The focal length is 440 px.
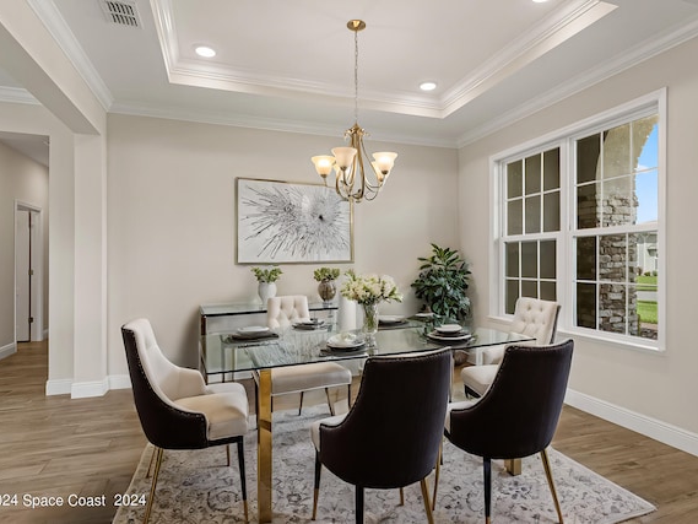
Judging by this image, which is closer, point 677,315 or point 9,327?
point 677,315

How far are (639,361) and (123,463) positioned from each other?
3564mm

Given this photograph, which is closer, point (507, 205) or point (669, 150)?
point (669, 150)

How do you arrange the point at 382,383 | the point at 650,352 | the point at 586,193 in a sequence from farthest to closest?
the point at 586,193 > the point at 650,352 > the point at 382,383

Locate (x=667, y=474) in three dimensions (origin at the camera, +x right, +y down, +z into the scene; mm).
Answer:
(1861, 1238, 2512)

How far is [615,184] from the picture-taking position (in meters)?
3.46

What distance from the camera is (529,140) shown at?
4.21 meters

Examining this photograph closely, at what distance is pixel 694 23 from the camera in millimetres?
2700

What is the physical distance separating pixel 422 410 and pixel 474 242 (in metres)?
3.69

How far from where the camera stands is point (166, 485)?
8.21 ft

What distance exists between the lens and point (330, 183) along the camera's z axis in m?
4.89

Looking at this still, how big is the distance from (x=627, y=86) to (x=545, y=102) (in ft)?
2.73

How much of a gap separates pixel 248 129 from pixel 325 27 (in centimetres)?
175

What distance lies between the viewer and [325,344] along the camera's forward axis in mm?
2640

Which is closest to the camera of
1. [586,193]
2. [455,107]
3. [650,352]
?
[650,352]

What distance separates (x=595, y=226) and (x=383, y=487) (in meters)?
2.94

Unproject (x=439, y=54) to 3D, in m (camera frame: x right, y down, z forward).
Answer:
(0.75, -1.70, 3.61)

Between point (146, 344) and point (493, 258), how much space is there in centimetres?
362

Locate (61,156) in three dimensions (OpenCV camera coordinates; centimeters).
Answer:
(-266, -98, 422)

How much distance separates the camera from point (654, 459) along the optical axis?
270 centimetres

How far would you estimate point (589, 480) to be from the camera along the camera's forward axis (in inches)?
96.4

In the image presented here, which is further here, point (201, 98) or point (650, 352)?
point (201, 98)

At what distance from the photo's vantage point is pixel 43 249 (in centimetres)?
705
